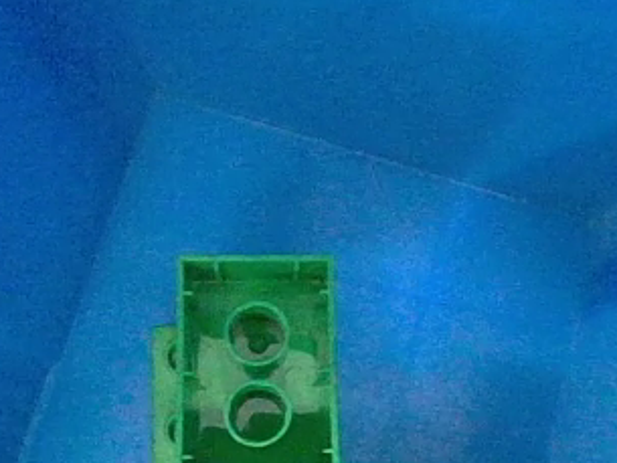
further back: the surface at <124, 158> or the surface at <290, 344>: The surface at <124, 158>
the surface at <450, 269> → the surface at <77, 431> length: 3.9 in
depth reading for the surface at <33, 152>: 6.0 in
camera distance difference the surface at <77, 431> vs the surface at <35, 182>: 1.4 in
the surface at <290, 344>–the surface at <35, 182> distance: 2.2 in
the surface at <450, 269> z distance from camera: 8.2 in
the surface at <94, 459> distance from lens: 7.6 in
